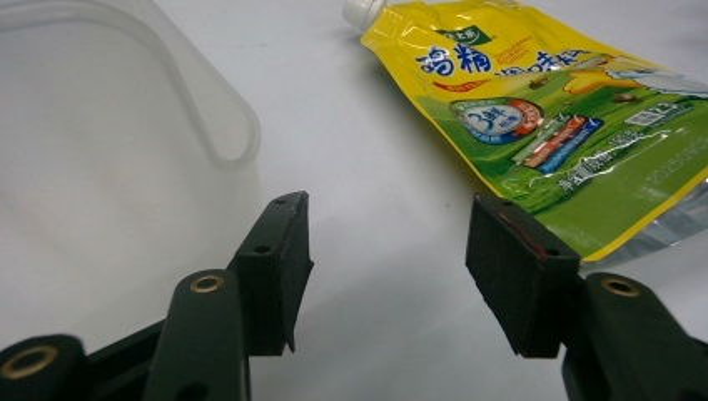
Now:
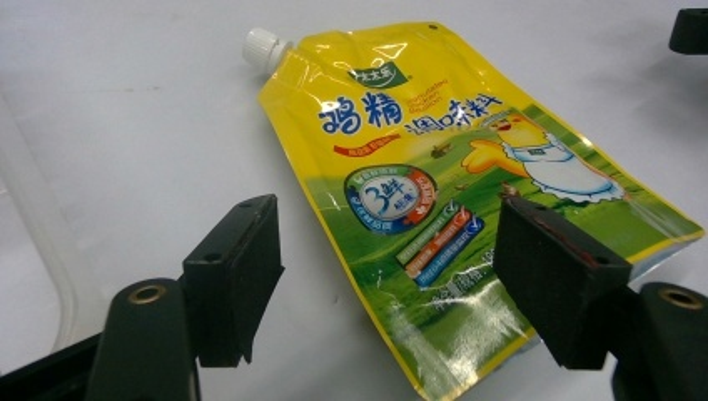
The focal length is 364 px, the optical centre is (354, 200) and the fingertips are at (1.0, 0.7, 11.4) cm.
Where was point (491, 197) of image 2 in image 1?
[604, 104]
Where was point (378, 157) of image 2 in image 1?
[474, 93]
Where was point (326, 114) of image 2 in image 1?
[422, 59]
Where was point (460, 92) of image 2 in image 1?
[545, 46]
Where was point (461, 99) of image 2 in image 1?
[548, 51]
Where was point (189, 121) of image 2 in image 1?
[294, 67]
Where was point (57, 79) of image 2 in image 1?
[178, 38]
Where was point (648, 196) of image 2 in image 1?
out of view
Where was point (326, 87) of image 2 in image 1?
[420, 38]
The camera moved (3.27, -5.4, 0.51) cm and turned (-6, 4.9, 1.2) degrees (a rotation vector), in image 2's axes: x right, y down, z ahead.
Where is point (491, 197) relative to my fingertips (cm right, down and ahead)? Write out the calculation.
Match in image 1: (604, 104)
Lens distortion: small
Corrected for the turn = (604, 104) rotated by (6, -4.9, -1.2) degrees = (566, 63)
Shift in y = 63 - 197 = -134 px
Pixels from centre = 63 - 200 = -137 px
Depth = (focal length * move down - pixels from centre * move ahead) / shift = (364 * (-5.4) - (-137) * 0.51) / (-134) = (-1965.6 - (-69.87)) / (-134) = -1895.73 / (-134) = 14.1 cm
Right of the camera = (x - centre x) * depth / focal length = (491 - 354) * 14.1 / 364 = 5.3 cm
Down from the camera = (y - centre y) * depth / focal length = (197 - 200) * 14.1 / 364 = -0.1 cm
Offset = (right, down, depth) - fingertips = (5.3, -0.1, 14.1) - (1.0, 0.7, 11.4) = (4.3, -0.8, 2.7) cm
If I closed now, would that point be between the fingertips? no
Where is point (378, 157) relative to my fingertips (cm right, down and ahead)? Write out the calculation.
Match in image 1: (474, 93)
Lens distortion: small
Corrected for the turn = (474, 93) rotated by (6, -4.9, -1.2) degrees = (441, 51)
Shift in y = 51 - 157 = -106 px
Pixels from centre = 51 - 200 = -149 px
Depth = (focal length * move down - pixels from centre * move ahead) / shift = (364 * (-5.4) - (-149) * 0.51) / (-106) = (-1965.6 - (-75.99)) / (-106) = -1889.61 / (-106) = 17.8 cm
Right of the camera = (x - centre x) * depth / focal length = (378 - 354) * 17.8 / 364 = 1.2 cm
Down from the camera = (y - centre y) * depth / focal length = (157 - 200) * 17.8 / 364 = -2.1 cm
Offset = (right, down, depth) - fingertips = (1.2, -2.1, 17.8) - (1.0, 0.7, 11.4) = (0.2, -2.8, 6.4) cm
If I closed now, would that point be between the fingertips? no
